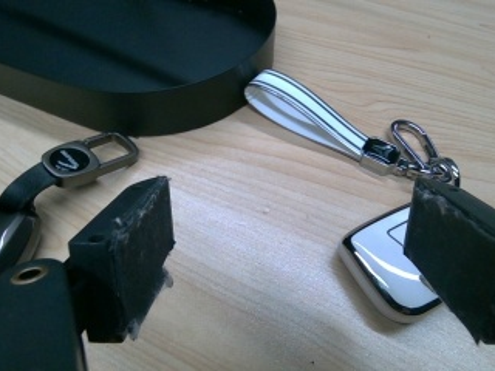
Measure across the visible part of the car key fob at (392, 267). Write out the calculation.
True size ≈ 3.8 cm
Opposite edges: (370, 221), (417, 317)
Size in the image = sqrt((417 - 370)^2 + (317 - 221)^2) = 107 px
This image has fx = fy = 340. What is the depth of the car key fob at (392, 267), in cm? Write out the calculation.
Depth = focal length * true size / size in the image = 340 * 3.8 / 107 = 12.1 cm
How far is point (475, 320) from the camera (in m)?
0.070
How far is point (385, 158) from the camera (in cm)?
16.9
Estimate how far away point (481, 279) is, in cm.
6.8
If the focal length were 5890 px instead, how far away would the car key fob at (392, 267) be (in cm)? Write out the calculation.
Depth = focal length * true size / size in the image = 5890 * 3.8 / 107 = 209.2 cm
